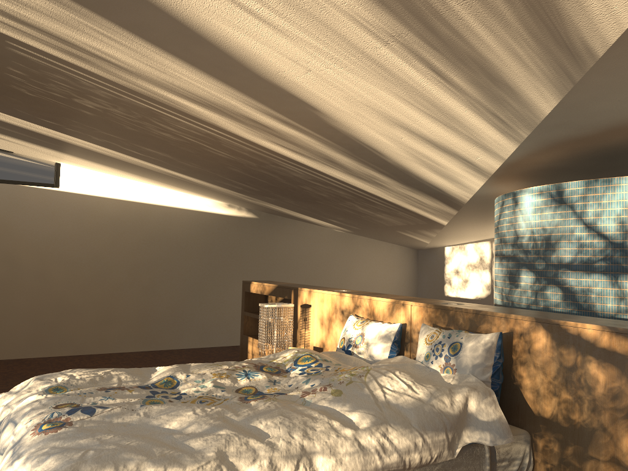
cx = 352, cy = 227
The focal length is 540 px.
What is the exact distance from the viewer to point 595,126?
3.04m

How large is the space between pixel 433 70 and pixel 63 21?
1.82m

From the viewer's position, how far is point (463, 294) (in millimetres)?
8248

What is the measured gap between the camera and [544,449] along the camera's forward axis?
7.92ft

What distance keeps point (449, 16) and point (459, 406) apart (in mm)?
1568

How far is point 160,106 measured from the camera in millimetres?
3728

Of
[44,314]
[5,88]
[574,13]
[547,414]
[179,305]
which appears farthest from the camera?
[179,305]

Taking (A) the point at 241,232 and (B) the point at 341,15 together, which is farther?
(A) the point at 241,232

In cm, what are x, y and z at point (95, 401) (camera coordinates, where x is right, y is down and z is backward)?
(-107, 73, -226)

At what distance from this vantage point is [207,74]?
3.03m

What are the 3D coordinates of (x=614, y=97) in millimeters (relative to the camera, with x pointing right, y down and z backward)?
(1271, -629, -2620)

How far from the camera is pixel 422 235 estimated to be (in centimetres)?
753

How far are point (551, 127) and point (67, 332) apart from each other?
590cm

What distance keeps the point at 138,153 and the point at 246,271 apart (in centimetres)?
274

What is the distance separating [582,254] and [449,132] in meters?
1.07

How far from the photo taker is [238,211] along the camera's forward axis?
7.59m

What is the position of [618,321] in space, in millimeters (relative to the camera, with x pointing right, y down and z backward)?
(1177, 417, -2395)

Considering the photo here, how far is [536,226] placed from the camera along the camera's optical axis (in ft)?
11.6

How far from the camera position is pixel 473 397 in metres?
2.32

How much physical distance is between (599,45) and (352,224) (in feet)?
18.3

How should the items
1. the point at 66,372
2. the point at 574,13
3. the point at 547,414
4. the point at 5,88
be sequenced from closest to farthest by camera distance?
the point at 574,13, the point at 547,414, the point at 66,372, the point at 5,88

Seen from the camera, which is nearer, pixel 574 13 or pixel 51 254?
pixel 574 13
